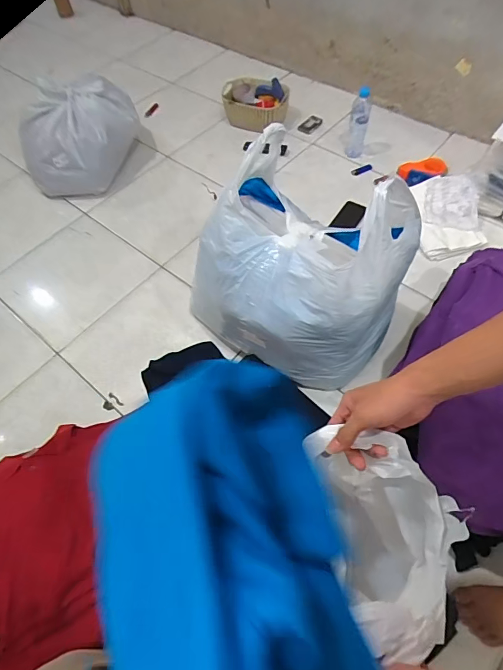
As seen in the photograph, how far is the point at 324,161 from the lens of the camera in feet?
4.682

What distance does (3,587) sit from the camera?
0.713 meters

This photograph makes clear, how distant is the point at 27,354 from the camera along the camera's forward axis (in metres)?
1.086

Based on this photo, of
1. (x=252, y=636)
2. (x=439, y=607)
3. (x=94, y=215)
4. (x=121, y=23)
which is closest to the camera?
(x=252, y=636)

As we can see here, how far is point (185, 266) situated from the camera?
121.2 centimetres

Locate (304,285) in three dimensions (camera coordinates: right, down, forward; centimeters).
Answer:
(10.2, -9.5, 78.1)

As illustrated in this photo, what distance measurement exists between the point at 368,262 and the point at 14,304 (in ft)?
3.250

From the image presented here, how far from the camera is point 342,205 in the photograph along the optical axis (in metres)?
1.368

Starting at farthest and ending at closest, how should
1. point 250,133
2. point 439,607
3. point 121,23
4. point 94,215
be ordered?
point 121,23, point 250,133, point 94,215, point 439,607

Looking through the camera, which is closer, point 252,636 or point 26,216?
point 252,636

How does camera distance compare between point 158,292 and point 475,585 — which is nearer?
point 475,585

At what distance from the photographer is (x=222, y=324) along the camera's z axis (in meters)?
1.000

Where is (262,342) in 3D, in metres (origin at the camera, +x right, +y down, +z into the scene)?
(0.024, 0.018, 0.908)

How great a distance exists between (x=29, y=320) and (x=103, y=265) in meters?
0.258

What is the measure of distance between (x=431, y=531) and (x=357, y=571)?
0.683 ft

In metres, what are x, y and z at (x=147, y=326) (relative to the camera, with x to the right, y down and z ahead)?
(-0.284, -0.023, 1.115)

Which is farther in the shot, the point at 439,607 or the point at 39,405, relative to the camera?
the point at 39,405

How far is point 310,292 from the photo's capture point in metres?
0.780

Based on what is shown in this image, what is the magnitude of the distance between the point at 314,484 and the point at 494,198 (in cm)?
130.8

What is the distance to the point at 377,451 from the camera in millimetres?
476

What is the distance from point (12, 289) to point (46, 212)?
34.6 cm

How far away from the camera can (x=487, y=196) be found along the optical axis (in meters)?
1.209

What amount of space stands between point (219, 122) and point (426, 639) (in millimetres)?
1567
